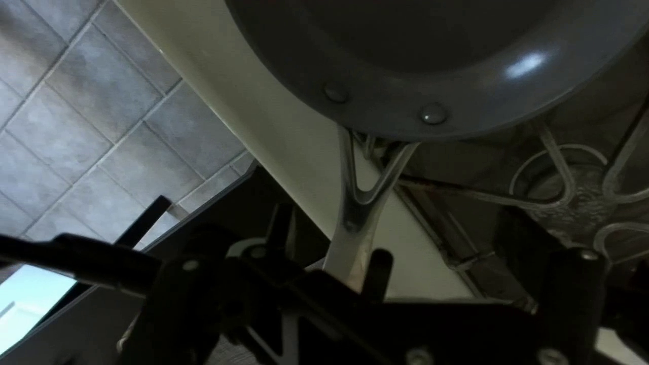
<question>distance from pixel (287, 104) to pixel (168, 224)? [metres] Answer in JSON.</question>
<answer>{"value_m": 1.412}</answer>
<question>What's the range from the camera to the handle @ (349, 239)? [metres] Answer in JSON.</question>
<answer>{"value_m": 0.207}</answer>
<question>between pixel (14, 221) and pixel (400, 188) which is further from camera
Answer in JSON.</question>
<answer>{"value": "pixel (14, 221)"}</answer>
